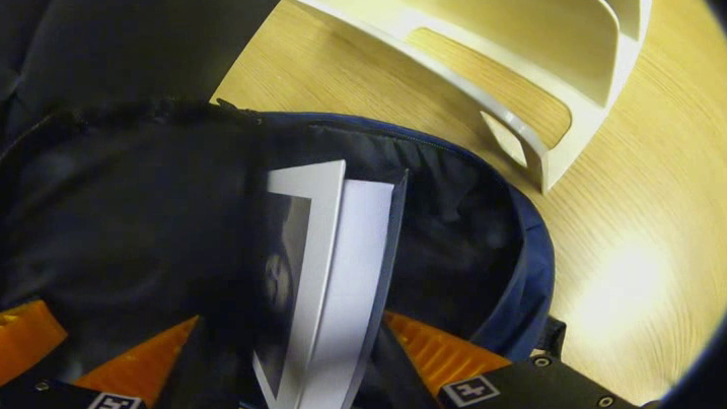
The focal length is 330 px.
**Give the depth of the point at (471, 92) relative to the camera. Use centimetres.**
About 11.5 centimetres from the camera.

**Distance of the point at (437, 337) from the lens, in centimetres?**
The depth is 12.2 centimetres.

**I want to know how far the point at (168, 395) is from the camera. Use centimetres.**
Its depth is about 7.3 centimetres.

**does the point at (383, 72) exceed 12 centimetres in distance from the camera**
Yep

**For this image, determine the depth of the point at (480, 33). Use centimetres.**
23.8 centimetres.

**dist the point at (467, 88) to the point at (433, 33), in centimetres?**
Approximately 19.8 centimetres.

